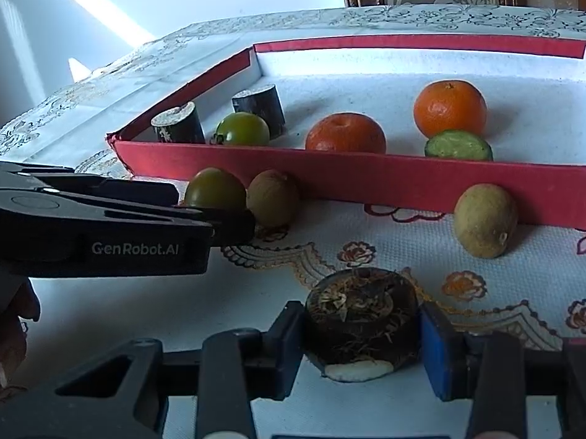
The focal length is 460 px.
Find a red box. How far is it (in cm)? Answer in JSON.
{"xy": [544, 88], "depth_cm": 31.8}
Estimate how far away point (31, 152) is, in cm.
41.9
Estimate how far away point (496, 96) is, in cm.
31.5
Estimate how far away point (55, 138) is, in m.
0.438
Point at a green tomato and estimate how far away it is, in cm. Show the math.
Location: (242, 127)
Opposite edges: (217, 127), (268, 130)
Apparent size = √((268 - 217)² + (130 - 127)²) = 51 px
Physical size ≈ 3.3 cm
Depth = focal length · physical size / apparent size = 460 · 3.3 / 51 = 29.8 cm
